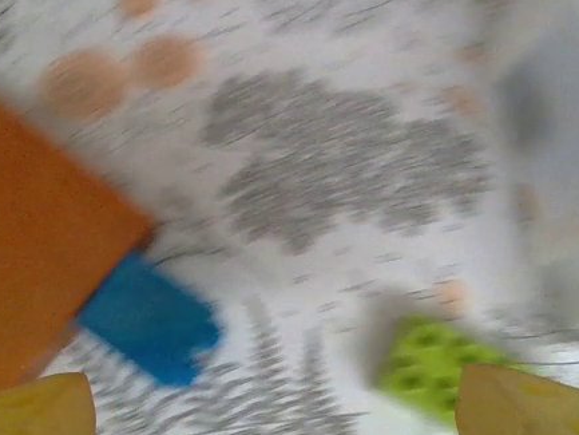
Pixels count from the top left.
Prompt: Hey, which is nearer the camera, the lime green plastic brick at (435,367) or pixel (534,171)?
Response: the lime green plastic brick at (435,367)

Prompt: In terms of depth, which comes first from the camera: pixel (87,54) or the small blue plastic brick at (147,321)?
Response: the small blue plastic brick at (147,321)

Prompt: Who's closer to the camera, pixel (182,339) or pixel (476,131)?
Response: pixel (182,339)

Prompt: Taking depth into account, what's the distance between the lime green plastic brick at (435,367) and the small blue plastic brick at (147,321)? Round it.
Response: 4 inches

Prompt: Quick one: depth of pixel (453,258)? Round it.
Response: 9 inches

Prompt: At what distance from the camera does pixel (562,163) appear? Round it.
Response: 8 inches

